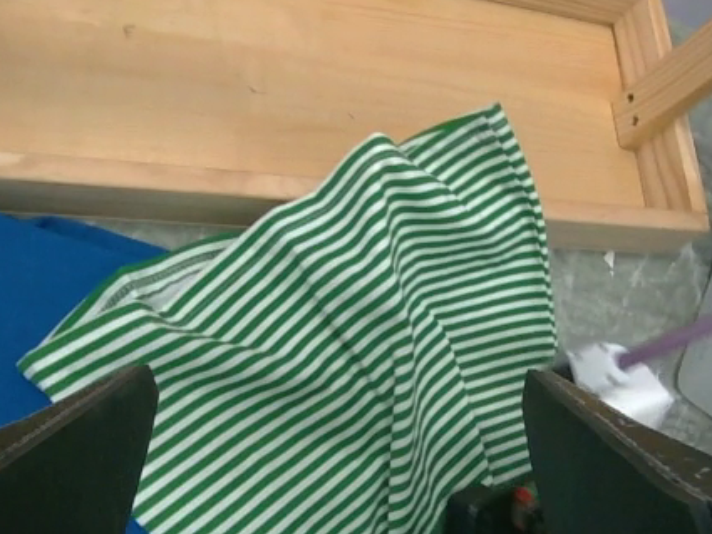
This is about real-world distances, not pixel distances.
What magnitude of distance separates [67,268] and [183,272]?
0.204ft

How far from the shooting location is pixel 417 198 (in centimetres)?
40.0

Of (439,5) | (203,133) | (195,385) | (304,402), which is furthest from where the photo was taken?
(439,5)

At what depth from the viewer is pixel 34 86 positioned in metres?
0.42

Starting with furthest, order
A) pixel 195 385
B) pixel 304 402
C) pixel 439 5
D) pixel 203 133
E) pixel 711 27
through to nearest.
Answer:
pixel 439 5 → pixel 711 27 → pixel 203 133 → pixel 304 402 → pixel 195 385

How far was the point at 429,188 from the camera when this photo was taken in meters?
0.40

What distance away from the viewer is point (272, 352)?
0.38 meters

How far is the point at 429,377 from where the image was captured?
418 mm

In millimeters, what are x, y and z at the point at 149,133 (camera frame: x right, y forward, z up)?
(-135, 435, 87)

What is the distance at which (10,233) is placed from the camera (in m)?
0.35

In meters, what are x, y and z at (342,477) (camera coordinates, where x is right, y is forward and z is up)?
(-0.008, 0.374, -0.122)

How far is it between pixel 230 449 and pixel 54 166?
7.16 inches

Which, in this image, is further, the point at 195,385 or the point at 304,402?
the point at 304,402

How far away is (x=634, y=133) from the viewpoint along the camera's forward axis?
0.55 m

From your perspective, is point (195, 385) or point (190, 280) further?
point (190, 280)

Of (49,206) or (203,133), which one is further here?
(203,133)

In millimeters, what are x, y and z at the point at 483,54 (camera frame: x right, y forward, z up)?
(106, 552, 176)

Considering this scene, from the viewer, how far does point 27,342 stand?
34.5cm

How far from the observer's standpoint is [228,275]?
0.39 m

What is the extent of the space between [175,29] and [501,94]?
25.9cm

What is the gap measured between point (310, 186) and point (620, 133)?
0.31 meters

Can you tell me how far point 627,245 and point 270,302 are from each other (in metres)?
0.30

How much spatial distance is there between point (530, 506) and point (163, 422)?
19.2cm
